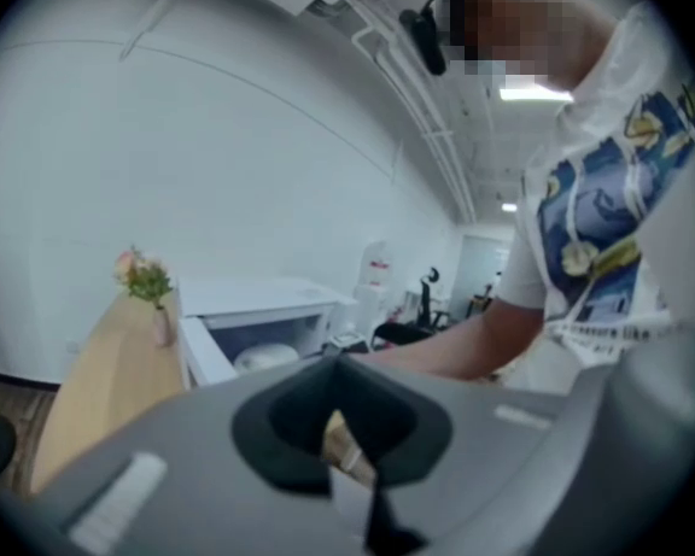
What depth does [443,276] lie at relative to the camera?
12.982ft

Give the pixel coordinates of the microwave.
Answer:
[266, 321]

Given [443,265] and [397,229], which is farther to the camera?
[443,265]

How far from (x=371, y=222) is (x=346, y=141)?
0.79m

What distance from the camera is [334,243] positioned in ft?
4.93

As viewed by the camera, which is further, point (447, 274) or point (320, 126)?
point (447, 274)

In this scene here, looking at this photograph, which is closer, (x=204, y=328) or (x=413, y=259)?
(x=204, y=328)

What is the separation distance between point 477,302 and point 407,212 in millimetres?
2769

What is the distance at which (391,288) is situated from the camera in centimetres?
235.0

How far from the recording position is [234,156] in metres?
0.81

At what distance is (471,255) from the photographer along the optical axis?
4.00 m

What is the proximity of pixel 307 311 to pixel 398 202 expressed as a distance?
205.7cm

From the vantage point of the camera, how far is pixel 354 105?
128.1 cm

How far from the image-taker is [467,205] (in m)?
3.15

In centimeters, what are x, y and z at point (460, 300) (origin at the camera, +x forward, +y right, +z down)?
(407.1, 272.4, 57.6)

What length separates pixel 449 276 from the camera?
13.654 feet

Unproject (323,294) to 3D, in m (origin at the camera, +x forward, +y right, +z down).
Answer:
(0.509, -0.066, 0.048)

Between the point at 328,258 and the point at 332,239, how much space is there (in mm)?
164
